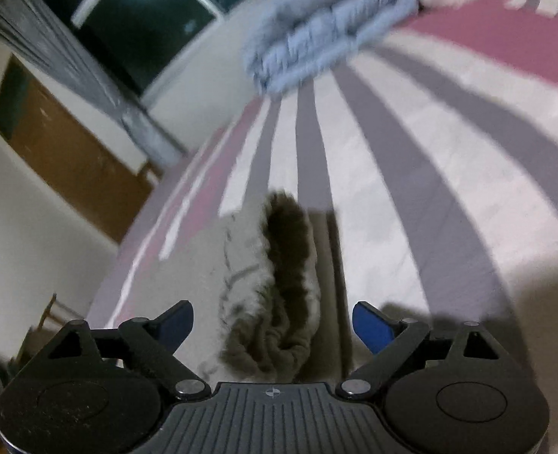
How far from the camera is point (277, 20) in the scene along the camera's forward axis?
595 millimetres

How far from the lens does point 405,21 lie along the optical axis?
1.735ft

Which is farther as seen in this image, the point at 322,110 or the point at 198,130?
the point at 198,130

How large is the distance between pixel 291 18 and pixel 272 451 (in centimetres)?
81.2

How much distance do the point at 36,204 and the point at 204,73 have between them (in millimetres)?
1820

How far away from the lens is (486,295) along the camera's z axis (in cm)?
11.7

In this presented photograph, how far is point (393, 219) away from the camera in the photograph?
199 millimetres

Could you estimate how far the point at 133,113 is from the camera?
1500mm

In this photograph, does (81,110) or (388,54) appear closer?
(388,54)

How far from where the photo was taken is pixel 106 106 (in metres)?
1.429

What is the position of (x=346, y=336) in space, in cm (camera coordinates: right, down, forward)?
(3.9, 6.2, 15.0)

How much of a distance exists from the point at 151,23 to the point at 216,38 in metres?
0.463

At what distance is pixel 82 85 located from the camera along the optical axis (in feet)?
4.276

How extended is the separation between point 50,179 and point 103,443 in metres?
2.665

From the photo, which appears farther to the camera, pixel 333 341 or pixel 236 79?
pixel 236 79

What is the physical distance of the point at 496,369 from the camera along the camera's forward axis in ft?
0.162

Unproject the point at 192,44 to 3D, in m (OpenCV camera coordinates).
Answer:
(-0.506, -1.078, 1.351)

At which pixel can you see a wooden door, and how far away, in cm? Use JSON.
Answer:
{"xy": [65, 153], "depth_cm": 167.5}
